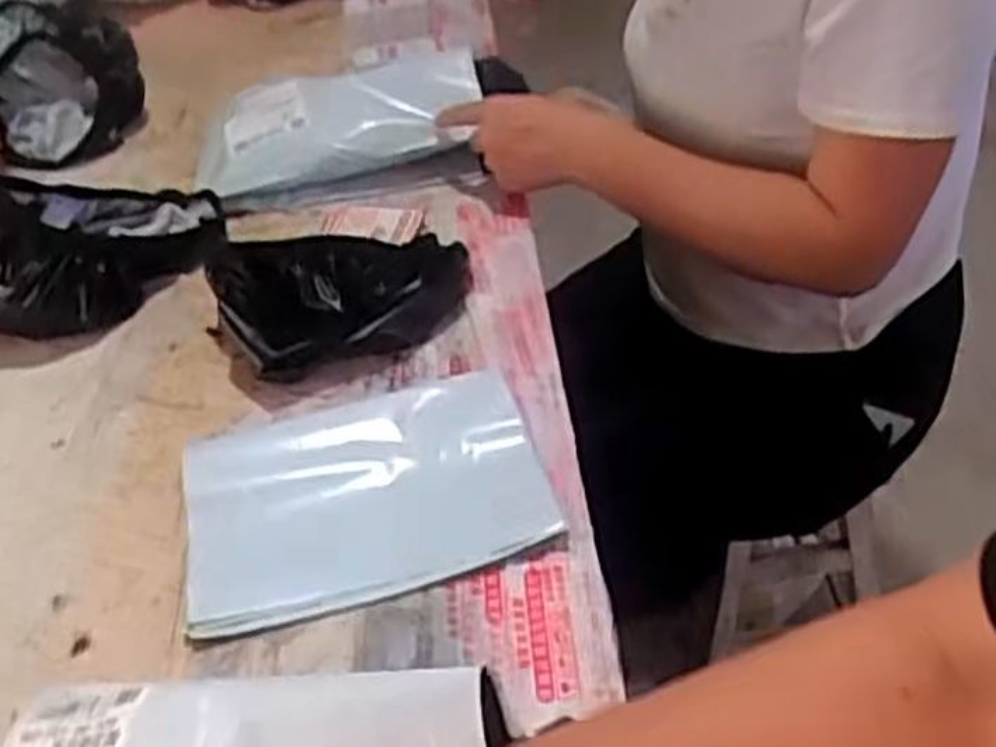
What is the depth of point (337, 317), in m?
0.680
